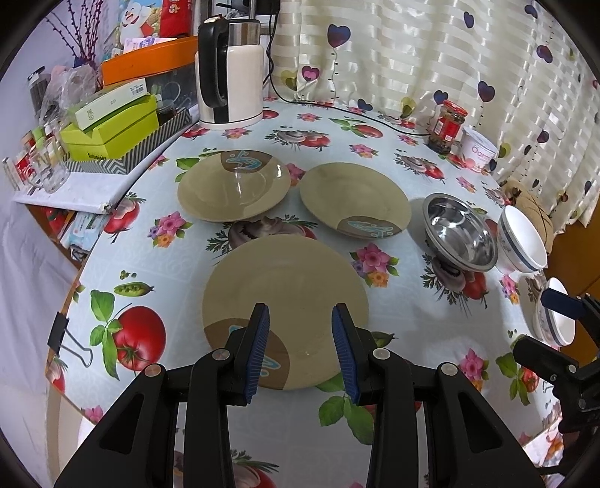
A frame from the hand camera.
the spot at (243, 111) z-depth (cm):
38.6
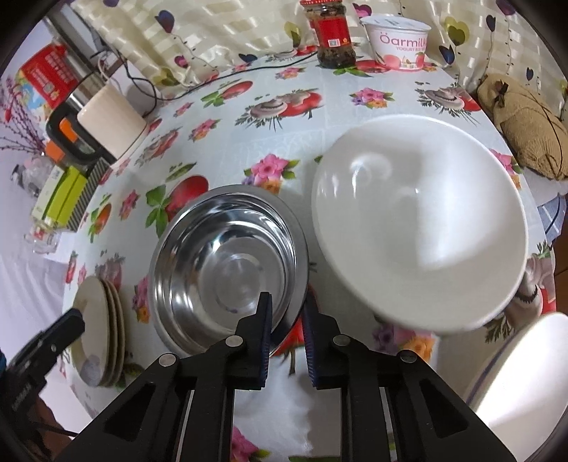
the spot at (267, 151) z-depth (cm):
21.8
